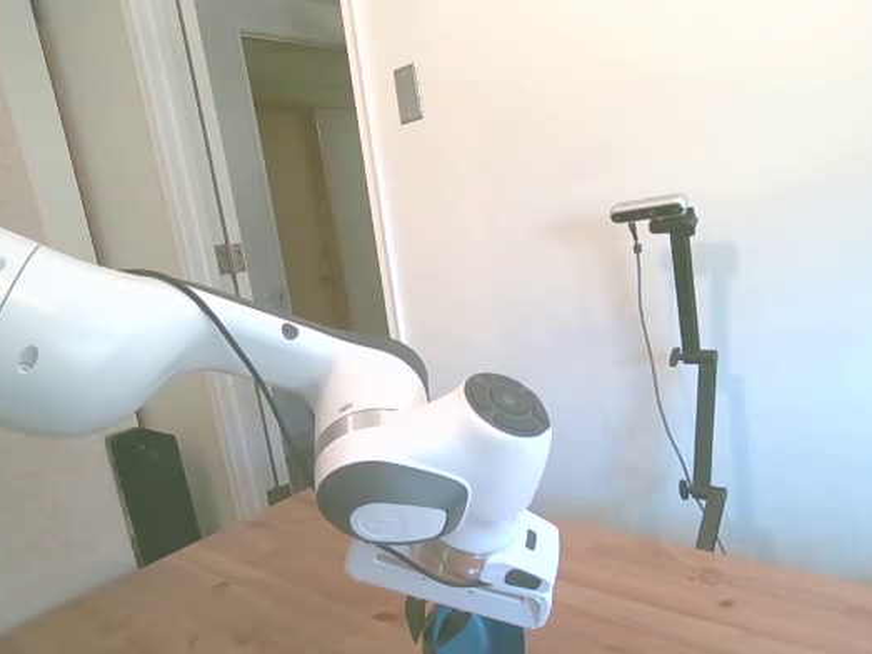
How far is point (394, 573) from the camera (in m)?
0.608
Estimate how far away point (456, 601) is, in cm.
61.5
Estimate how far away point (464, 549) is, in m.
0.527
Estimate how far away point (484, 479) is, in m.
0.474
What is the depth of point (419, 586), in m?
0.613
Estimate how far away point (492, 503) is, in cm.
48.8
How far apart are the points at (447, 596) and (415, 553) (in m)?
0.063
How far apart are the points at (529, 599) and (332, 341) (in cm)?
29.0
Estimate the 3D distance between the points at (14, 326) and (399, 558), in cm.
36.4
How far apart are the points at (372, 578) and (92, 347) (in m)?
0.348
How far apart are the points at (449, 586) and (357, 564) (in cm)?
8.8
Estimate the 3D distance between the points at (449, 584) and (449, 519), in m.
0.149
